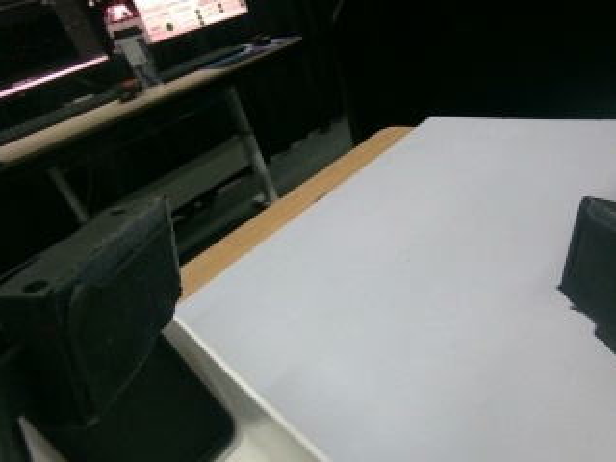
**Between the spot at pixel 133,385 and the spot at pixel 102,368, what's closest to the camera?**
spot at pixel 102,368

**depth of the spot at pixel 24,208
In mm, please. Just the number.**
1593

**Tell me the distance from the viewpoint to the spot at pixel 410,141. In mm, please. Just the number.**
633

**If you measured from the camera, would the spot at pixel 112,56 or the spot at pixel 297,368 be closer?**
spot at pixel 297,368

**Next, the distance between the spot at pixel 133,385 and the spot at pixel 24,208. In mm, please. Just the number.**
1627

**From this vantage point, how far off is the spot at pixel 459,74, in mm? Just the number.**
1325

